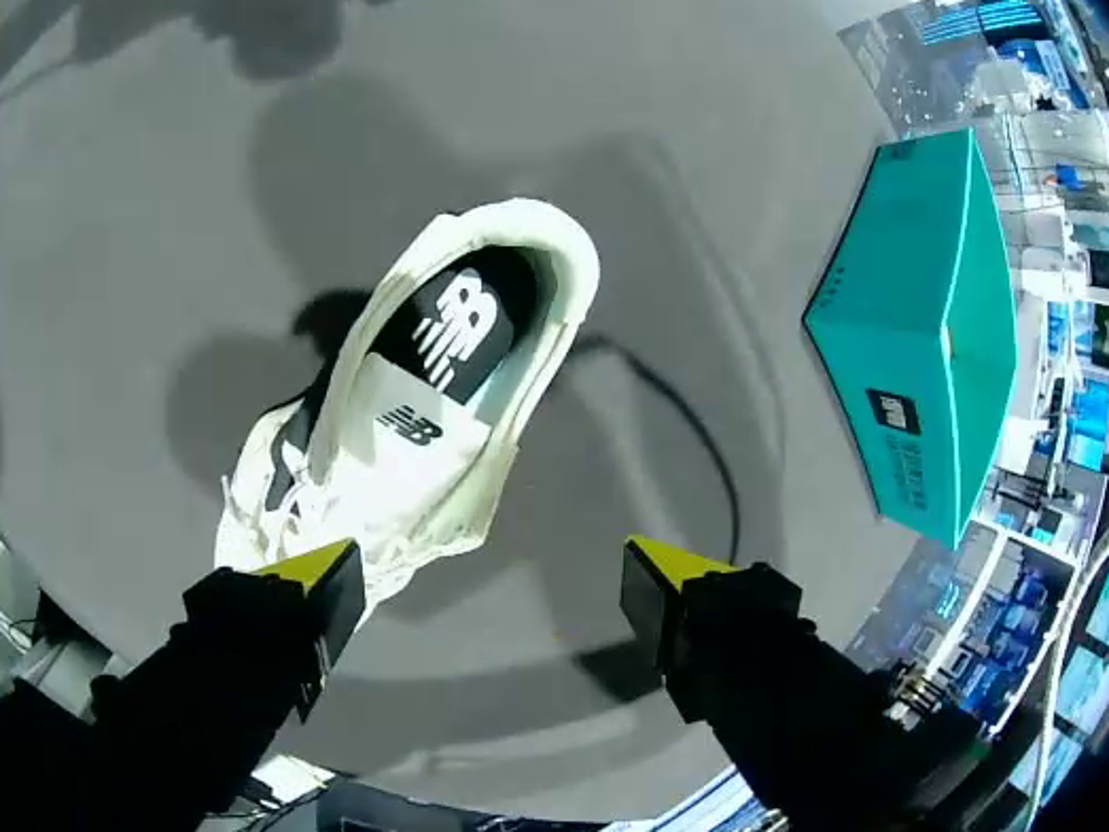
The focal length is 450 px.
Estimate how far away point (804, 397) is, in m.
0.336
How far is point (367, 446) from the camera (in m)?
0.173
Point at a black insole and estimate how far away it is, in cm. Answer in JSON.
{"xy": [467, 317], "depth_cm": 21.6}
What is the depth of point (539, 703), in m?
0.327
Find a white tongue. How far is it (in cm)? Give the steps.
Pixel: (410, 440)
Opposite edges: (343, 433), (441, 495)
Size in the image = sqrt((441 - 343)**2 + (495 - 433)**2) = 116 px
Physical size ~ 4.7 cm
Distance = focal length * physical size / size in the image = 450 * 4.7 / 116 = 18.2 cm
